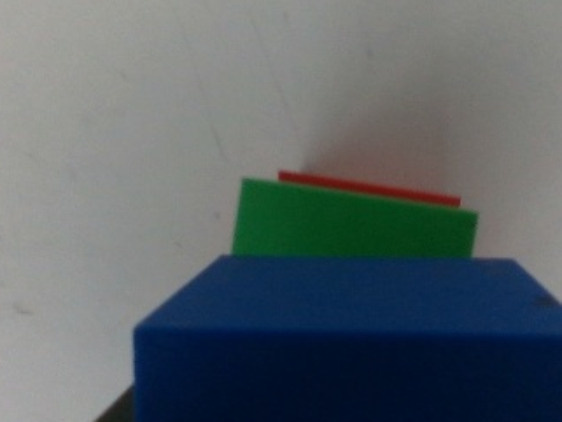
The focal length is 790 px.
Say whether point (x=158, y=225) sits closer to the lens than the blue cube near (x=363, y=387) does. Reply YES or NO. NO
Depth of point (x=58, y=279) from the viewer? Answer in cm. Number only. 26.4
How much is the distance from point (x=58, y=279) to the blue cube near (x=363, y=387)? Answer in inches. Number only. 7.5
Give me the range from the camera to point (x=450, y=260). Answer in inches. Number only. 5.7
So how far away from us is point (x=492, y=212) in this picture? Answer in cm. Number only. 25.6
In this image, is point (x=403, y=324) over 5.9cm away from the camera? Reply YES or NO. YES
